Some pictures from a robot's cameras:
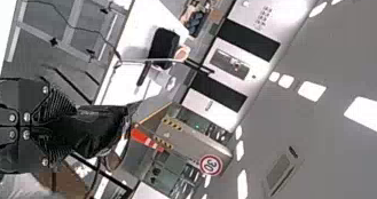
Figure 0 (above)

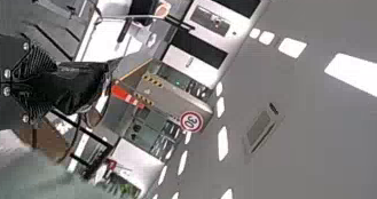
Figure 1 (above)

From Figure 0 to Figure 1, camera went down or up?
down
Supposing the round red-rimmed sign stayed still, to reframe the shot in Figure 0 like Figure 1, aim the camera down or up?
down
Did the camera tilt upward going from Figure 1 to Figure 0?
yes
